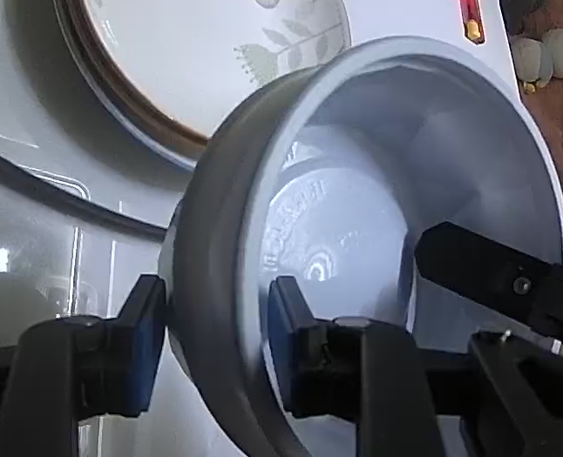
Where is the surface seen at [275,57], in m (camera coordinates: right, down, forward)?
(-0.003, -0.104, 0.393)

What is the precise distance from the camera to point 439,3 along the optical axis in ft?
1.980

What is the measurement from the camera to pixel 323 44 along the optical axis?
1.316 feet

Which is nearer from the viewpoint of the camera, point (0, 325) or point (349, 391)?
point (349, 391)

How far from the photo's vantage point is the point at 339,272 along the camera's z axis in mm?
189

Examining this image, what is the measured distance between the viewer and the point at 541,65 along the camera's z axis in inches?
60.55

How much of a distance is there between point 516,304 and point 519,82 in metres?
1.572

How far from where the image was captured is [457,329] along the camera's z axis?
19.9 cm

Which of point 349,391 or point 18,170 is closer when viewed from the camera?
point 349,391

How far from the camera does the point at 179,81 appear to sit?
339mm

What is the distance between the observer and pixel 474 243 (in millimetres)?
186

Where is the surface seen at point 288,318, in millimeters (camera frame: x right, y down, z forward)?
(1, 18, 129)

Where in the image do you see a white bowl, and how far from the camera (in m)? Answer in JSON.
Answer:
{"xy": [396, 151], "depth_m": 0.195}

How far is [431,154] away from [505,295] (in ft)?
0.159

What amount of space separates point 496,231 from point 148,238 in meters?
0.220

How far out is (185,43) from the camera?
350 millimetres

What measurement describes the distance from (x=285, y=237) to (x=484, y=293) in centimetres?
5.9

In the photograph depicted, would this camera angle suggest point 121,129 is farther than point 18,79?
Yes
